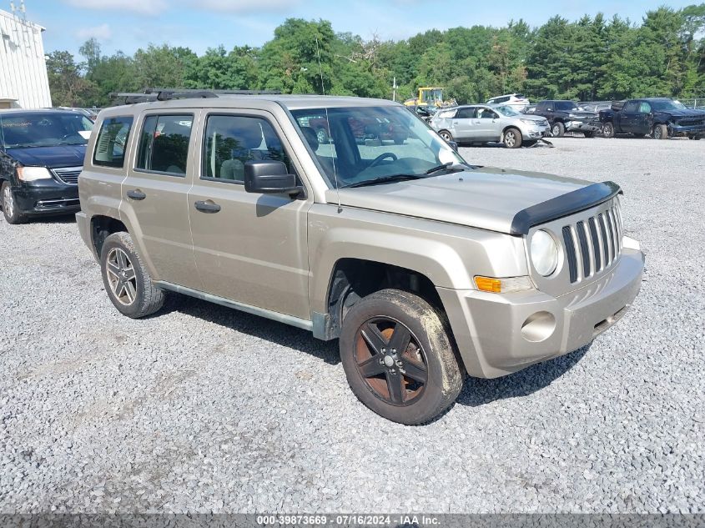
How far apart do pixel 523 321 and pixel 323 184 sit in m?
1.55

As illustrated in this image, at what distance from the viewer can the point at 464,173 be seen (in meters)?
4.63

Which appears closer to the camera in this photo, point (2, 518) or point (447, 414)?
point (2, 518)

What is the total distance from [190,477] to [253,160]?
213cm

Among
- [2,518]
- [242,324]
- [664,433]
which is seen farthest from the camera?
[242,324]

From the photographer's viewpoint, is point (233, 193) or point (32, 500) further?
point (233, 193)

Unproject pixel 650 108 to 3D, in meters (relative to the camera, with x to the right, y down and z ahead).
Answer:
(12.48, -6.54, 26.36)

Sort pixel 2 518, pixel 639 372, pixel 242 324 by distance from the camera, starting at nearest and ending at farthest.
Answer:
pixel 2 518 → pixel 639 372 → pixel 242 324

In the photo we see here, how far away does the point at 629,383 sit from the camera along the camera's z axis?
4.22 m

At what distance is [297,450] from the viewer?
11.7 feet

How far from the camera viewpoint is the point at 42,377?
4633 mm

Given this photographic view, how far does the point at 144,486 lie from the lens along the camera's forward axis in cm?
328

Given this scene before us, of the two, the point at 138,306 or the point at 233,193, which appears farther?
the point at 138,306

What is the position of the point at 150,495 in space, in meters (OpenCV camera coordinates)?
(-1.03, 1.18, 3.21)

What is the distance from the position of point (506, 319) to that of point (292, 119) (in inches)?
79.7

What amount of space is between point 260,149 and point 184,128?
34.1 inches

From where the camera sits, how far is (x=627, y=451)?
3.44 metres

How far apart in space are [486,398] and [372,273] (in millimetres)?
1113

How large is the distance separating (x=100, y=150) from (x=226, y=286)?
216 centimetres

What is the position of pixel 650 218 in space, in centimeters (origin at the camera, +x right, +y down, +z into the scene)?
(453, -69, 957)

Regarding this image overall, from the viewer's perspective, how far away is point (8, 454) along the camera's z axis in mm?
3629

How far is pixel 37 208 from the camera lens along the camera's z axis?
10.2 meters

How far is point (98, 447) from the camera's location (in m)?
3.67
